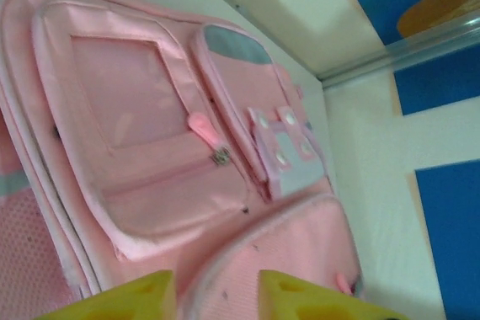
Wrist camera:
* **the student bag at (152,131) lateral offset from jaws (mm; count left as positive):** +40
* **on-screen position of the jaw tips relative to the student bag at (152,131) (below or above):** below
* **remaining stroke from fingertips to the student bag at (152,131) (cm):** 12.8
